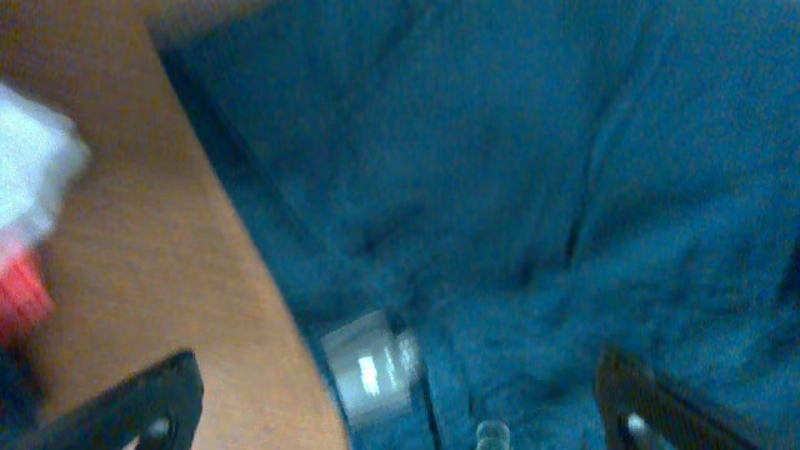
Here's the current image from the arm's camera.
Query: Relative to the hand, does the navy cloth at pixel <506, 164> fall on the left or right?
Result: right
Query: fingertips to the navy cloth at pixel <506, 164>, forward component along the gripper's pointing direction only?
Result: 14.7 centimeters
